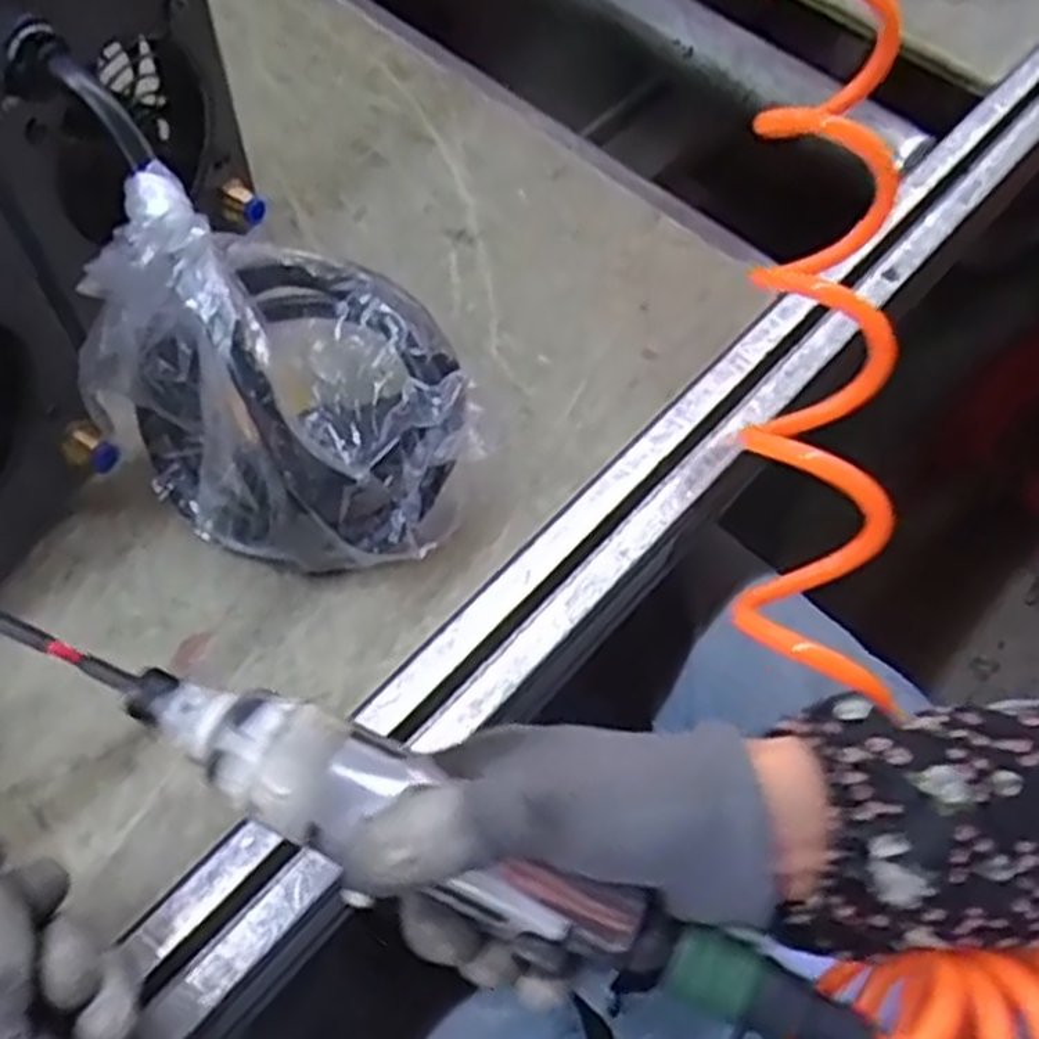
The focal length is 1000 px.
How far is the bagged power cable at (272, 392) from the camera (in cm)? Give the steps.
Opposite edges: (82, 282), (456, 472)
Physical span ≈ 16.2 cm
Span in the image = √((456 − 82)² + (472 − 282)²) = 419 px
Depth = focal length × physical span / span in the image = 1000 × 16.2 / 419 = 38.7 cm
